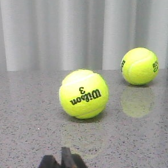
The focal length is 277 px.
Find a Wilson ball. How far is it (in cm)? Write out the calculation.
Location: (84, 93)
Edge pixels: (84, 69), (84, 119)
Apparent size = 119 - 69 = 50 px
Physical size ≈ 6.9 cm
Distance = focal length * physical size / apparent size = 277 * 6.9 / 50 = 38.2 cm
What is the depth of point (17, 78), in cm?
64.3
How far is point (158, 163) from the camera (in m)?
0.290
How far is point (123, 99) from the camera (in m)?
0.475
